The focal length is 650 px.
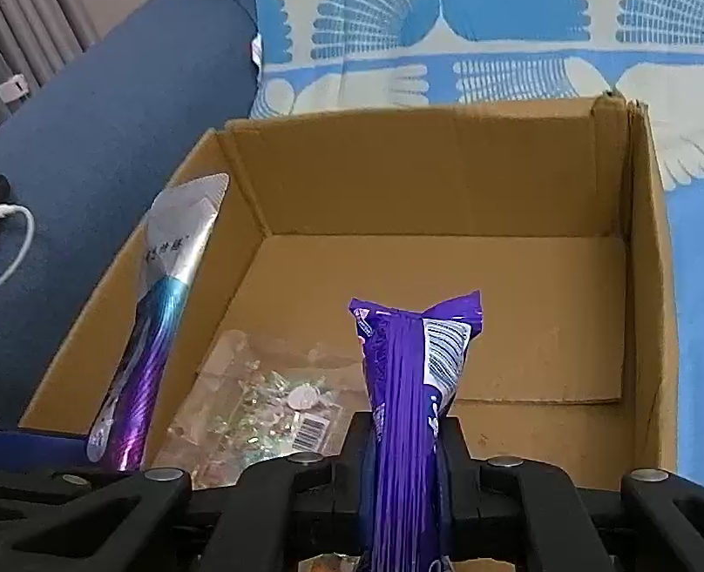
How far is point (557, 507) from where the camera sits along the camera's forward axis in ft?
0.265

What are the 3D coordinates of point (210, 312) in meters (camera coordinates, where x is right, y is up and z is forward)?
(-0.096, -0.018, 0.434)

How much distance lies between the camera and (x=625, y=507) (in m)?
0.086

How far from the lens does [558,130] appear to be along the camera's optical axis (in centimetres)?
35.9

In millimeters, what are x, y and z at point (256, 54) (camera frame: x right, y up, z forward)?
(-101, 237, 638)

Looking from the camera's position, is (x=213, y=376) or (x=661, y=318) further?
(x=213, y=376)

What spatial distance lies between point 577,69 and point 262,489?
0.533m

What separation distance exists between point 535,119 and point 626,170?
0.209 ft

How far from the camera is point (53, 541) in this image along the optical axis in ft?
0.243

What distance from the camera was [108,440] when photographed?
197mm

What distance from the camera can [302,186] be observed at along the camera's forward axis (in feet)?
1.497

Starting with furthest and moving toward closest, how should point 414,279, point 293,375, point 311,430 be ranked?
point 414,279
point 293,375
point 311,430

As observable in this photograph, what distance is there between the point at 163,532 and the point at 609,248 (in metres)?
0.373

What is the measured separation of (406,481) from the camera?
0.111 metres

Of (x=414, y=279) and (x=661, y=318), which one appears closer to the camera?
(x=661, y=318)

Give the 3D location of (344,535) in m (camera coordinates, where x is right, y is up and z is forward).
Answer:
(-0.002, -0.037, 0.092)

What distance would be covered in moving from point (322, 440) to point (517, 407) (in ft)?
0.347

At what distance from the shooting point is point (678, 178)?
456 millimetres

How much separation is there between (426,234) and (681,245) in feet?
0.596

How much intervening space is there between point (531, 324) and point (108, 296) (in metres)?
0.244

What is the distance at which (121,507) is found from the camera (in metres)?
0.085

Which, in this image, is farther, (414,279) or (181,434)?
(414,279)

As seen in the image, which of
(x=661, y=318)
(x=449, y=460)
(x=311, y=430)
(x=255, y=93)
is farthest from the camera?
(x=255, y=93)
